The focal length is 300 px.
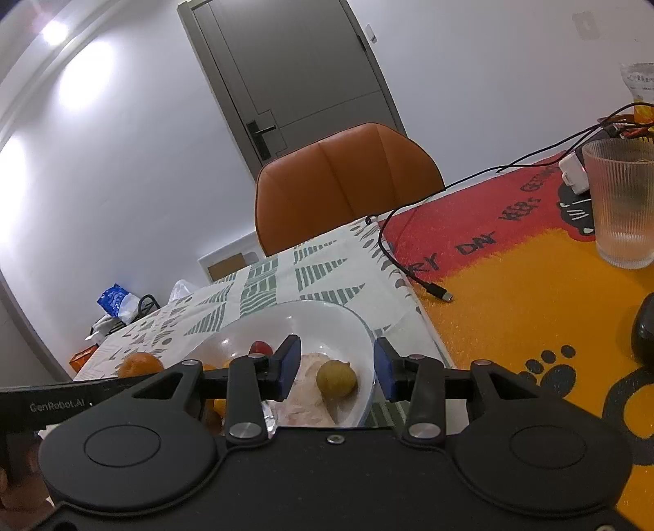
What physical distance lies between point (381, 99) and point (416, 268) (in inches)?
58.72

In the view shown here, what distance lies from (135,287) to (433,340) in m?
2.103

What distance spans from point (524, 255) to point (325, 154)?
2.023 feet

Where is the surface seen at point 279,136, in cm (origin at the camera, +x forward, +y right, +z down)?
(150.7, -30.4, -71.6)

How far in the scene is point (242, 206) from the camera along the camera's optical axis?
5.373 ft

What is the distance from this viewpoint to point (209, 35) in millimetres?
1213

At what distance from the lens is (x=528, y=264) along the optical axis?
24.4 cm

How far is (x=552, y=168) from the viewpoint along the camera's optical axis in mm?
399

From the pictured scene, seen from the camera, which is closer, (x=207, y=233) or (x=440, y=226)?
(x=440, y=226)

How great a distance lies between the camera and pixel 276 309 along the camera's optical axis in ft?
0.898

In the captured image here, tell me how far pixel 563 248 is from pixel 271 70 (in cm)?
163.5

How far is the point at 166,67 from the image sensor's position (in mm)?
1249

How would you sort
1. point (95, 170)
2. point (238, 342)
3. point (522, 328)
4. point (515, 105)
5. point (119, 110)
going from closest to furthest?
1. point (522, 328)
2. point (238, 342)
3. point (515, 105)
4. point (119, 110)
5. point (95, 170)

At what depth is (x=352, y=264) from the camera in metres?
0.374

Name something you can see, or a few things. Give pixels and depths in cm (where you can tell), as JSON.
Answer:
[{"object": "ribbed glass", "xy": [623, 204]}, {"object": "black cable", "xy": [409, 270]}, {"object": "orange", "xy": [139, 364], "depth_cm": 17.7}, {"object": "yellow-green fruit", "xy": [336, 380], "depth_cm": 18.1}]

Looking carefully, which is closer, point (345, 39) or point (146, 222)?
point (345, 39)

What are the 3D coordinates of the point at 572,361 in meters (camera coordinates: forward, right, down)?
(0.144, 0.150, 0.058)

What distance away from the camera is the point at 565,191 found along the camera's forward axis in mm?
321
